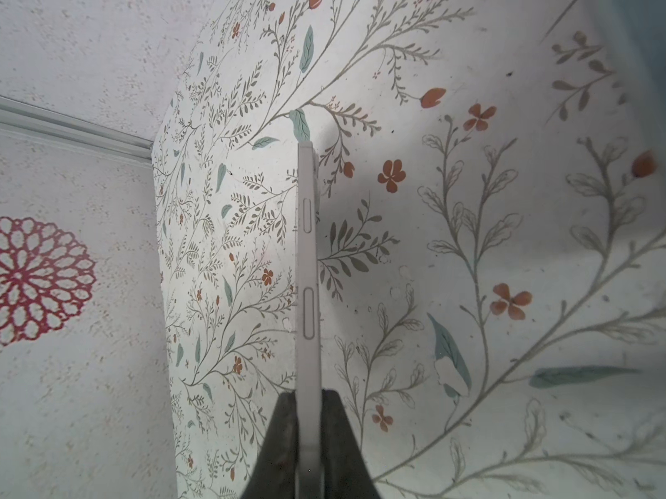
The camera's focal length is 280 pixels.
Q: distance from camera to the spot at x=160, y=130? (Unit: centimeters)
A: 46.6 centimeters
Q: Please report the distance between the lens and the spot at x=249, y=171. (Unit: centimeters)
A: 26.0 centimeters
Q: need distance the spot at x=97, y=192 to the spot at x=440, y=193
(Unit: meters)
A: 0.562 meters
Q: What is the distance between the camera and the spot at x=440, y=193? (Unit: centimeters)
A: 13.8 centimeters
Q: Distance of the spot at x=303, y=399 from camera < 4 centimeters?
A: no
